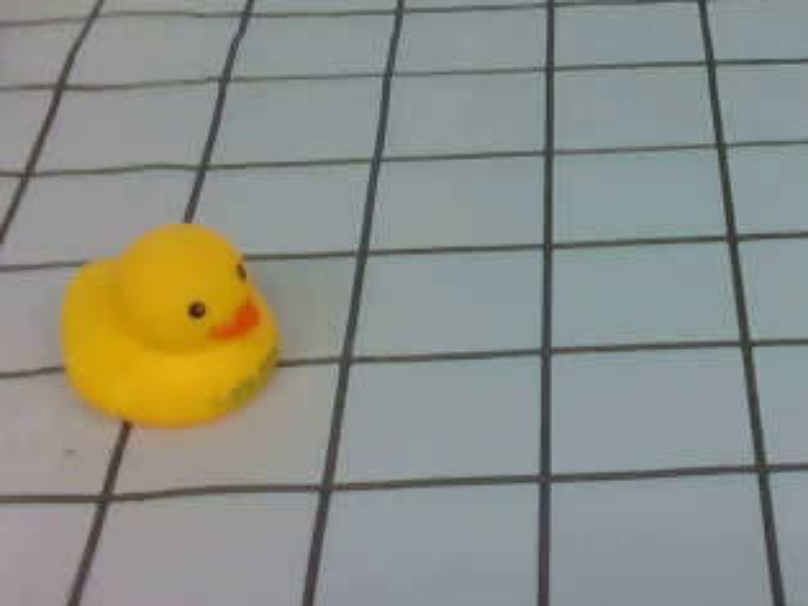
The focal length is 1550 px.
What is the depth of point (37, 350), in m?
0.352
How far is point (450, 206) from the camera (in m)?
0.386
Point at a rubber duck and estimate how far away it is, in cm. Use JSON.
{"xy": [165, 324], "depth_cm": 31.9}
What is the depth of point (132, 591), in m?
0.303
